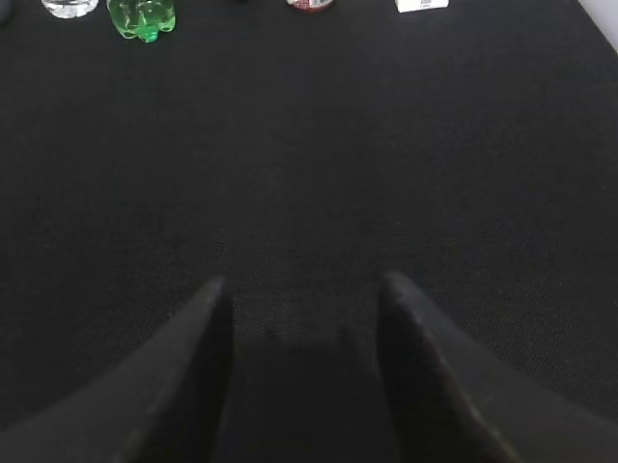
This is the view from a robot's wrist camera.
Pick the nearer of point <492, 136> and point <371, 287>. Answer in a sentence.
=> Point <371, 287> is nearer.
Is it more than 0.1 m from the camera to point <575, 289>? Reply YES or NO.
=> YES
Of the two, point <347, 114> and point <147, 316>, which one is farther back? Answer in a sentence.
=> Point <347, 114> is further.
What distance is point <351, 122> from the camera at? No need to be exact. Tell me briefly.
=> Estimated at 0.36 m.
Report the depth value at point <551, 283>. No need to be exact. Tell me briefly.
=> Roughly 0.27 m.
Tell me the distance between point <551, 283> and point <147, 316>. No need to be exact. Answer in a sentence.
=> I'd say 0.23 m.
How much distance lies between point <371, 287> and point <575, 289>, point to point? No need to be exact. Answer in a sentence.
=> The distance is about 0.12 m.
